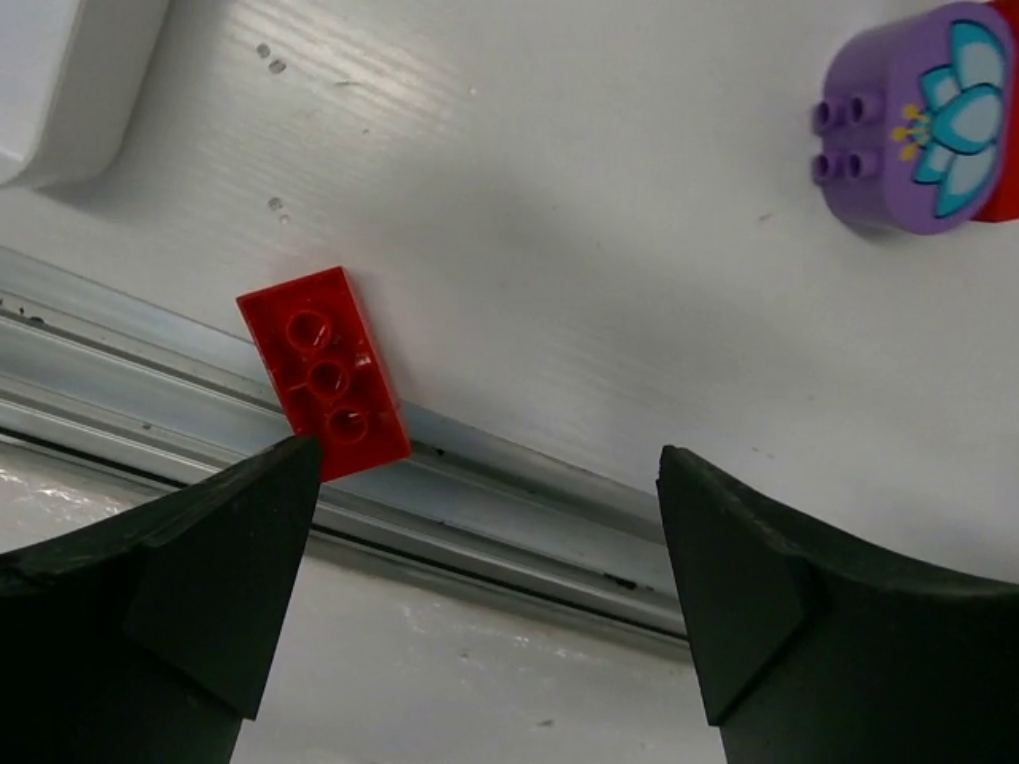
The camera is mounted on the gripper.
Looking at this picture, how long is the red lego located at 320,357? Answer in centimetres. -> 6.2
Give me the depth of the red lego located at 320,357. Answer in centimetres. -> 18.9
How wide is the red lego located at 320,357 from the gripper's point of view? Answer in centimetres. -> 3.3
